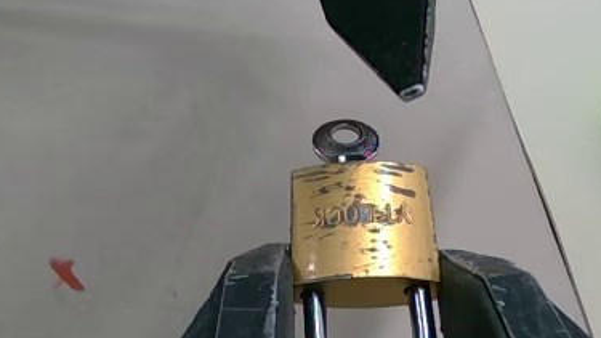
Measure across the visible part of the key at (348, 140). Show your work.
Physical span ≈ 1.2 cm
Opposite edges: (313, 140), (379, 140)
Apparent span = 379 - 313 = 66 px
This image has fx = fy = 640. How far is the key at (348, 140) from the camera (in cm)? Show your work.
Depth = focal length × physical span / apparent span = 640 × 1.2 / 66 = 11.6 cm
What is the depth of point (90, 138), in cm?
25.1
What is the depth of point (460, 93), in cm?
34.4
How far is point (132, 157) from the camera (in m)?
0.25
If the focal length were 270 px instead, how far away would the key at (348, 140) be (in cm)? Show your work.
Depth = focal length × physical span / apparent span = 270 × 1.2 / 66 = 4.9 cm
